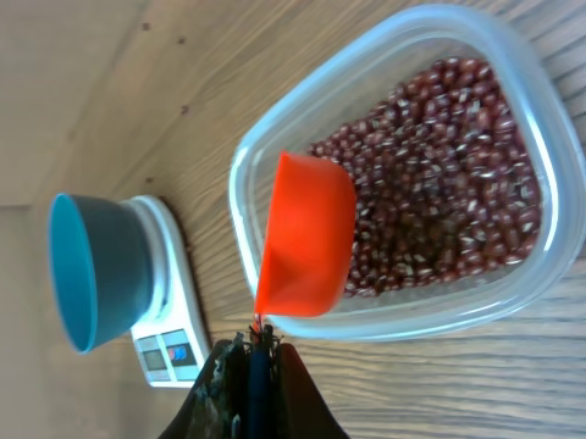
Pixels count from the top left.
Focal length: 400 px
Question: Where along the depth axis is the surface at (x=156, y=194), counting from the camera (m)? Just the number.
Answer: 0.462

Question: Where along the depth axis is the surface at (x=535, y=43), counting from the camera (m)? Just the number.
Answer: 0.180

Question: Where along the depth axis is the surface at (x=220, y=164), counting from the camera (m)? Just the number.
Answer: 0.362

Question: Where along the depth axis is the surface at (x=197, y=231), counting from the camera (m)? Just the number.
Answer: 0.400

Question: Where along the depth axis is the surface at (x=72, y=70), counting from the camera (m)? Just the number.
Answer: 0.535

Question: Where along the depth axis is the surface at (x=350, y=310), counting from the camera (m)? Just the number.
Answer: 0.213

